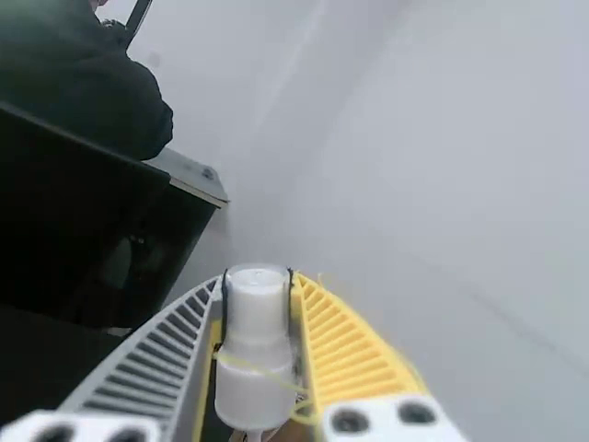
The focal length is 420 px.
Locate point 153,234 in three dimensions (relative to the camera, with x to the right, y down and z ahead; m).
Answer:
(-0.485, 0.072, 1.586)

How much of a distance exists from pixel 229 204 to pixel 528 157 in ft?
3.378

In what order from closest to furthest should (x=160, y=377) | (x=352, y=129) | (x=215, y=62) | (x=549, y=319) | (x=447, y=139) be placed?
(x=160, y=377) < (x=549, y=319) < (x=447, y=139) < (x=352, y=129) < (x=215, y=62)

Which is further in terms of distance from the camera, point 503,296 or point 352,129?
point 352,129

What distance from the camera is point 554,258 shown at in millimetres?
740

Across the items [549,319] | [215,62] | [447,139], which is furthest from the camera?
[215,62]

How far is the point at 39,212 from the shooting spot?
2.739ft

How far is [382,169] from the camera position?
1.082m

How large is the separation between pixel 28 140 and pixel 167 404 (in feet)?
2.715

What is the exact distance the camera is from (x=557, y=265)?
735 mm

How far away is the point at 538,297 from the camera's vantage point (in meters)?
0.747

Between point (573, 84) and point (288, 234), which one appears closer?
point (573, 84)

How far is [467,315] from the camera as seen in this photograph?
0.839 meters

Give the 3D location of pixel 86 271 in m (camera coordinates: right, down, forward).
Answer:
(-0.430, 0.123, 0.926)

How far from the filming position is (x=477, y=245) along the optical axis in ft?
2.791

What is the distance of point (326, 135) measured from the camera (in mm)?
1274

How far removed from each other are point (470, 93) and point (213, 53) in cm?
88.6

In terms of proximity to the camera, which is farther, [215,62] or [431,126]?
[215,62]

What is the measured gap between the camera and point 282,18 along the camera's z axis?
1448 millimetres

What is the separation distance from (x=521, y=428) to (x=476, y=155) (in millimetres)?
523

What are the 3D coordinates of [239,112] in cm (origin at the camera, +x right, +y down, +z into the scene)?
(-15.3, -37.4, 153.1)

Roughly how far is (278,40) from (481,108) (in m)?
0.809

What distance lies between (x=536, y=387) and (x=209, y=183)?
116.1 centimetres
